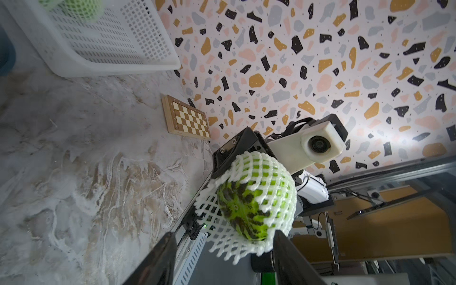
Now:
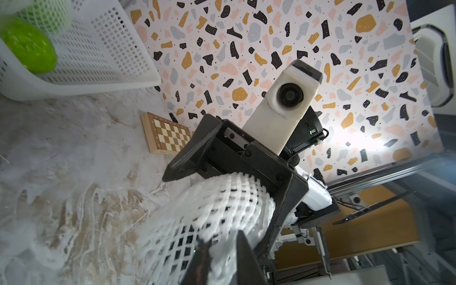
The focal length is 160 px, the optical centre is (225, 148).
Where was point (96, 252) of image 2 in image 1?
[120, 208]
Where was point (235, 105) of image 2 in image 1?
[251, 92]
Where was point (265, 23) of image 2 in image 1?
[287, 5]
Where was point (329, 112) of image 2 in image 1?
[352, 101]
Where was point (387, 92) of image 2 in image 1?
[422, 80]
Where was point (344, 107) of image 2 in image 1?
[369, 95]
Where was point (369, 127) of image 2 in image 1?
[396, 119]
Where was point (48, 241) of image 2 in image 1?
[85, 192]
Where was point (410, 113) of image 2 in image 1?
[449, 104]
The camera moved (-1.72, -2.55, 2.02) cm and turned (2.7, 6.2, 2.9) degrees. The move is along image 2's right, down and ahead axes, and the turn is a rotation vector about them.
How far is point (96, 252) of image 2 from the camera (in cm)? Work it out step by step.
Same point in image 1: (120, 208)
Lens distortion: small, but non-square pixels can throw off triangulation
Depth by eye ≈ 27.5 cm
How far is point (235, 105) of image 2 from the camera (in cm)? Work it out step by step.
Same point in image 1: (251, 92)
Lens distortion: small
Corrected for the turn = (251, 92) rotated by (-2.7, -6.2, -2.9) degrees = (231, 100)
Parallax in y = 100 - 105 = -5 px, too small to triangulate
Depth by eye ≈ 68.9 cm
